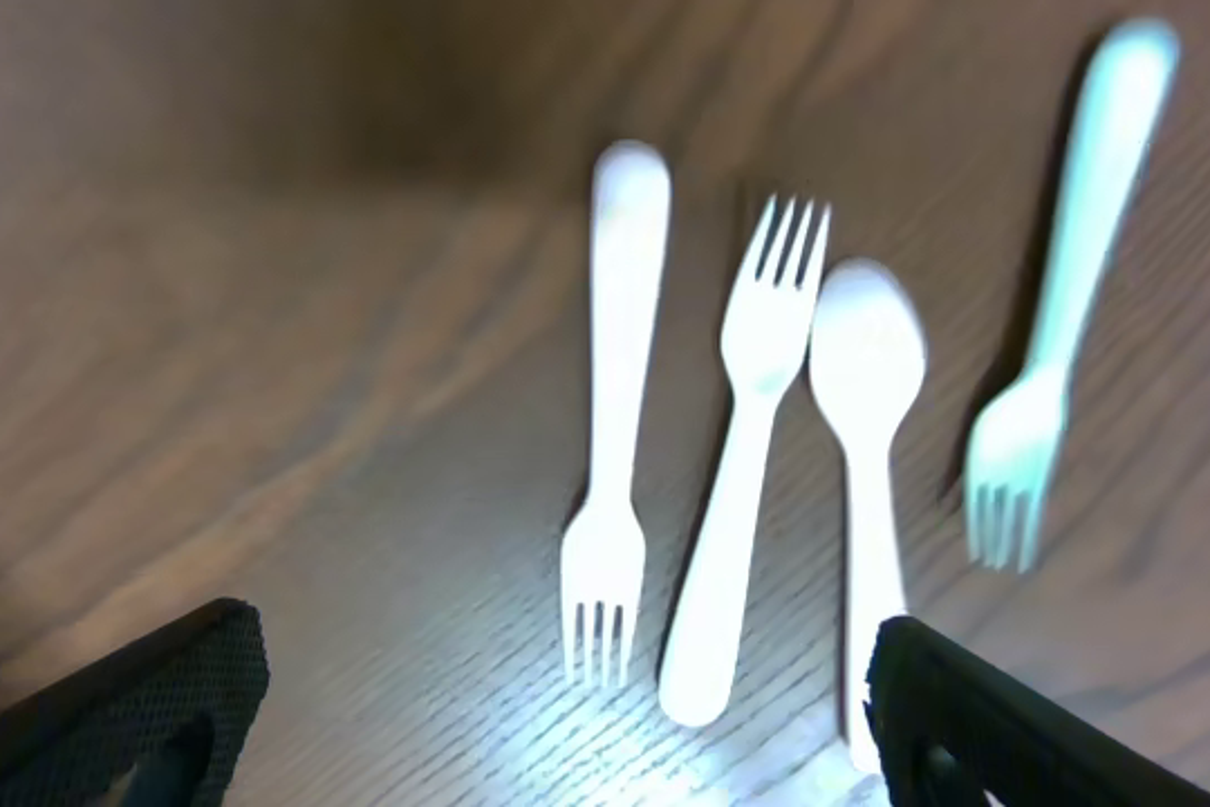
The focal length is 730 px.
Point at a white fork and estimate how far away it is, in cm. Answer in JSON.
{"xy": [774, 292], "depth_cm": 22.1}
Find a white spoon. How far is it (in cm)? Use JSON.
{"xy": [868, 339], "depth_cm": 22.1}
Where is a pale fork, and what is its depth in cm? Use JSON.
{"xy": [1018, 433], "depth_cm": 21.9}
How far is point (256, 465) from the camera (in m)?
0.230
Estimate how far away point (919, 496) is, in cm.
22.6
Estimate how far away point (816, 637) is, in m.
0.231
